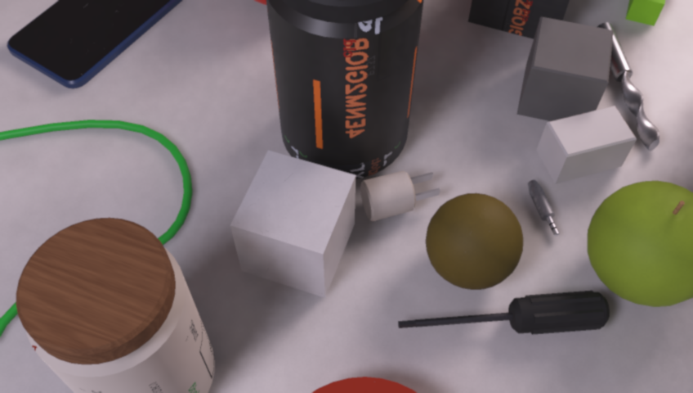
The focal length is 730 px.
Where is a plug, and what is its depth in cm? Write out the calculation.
Location: (542, 205)
Edges: (530, 181), (557, 235)
Size in the image = sqrt((557 - 530)^2 + (235 - 181)^2) = 60 px
Physical size ≈ 4.1 cm
Distance = focal length * physical size / size in the image = 730 * 4.1 / 60 = 49.9 cm
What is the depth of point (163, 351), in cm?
32.4
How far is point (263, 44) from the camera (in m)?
0.554
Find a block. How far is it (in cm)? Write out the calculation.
Location: (585, 144)
Edges: (539, 156), (632, 131)
Size in the image = sqrt((632 - 539)^2 + (156 - 131)^2) = 96 px
Physical size ≈ 6.0 cm
Distance = focal length * physical size / size in the image = 730 * 6.0 / 96 = 45.6 cm
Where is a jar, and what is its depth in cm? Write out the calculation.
Location: (114, 312)
Edges: (16, 305), (194, 305)
Size in the image = 194 - 16 = 178 px
Physical size ≈ 7.8 cm
Distance = focal length * physical size / size in the image = 730 * 7.8 / 178 = 32.0 cm
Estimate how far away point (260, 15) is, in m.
0.571
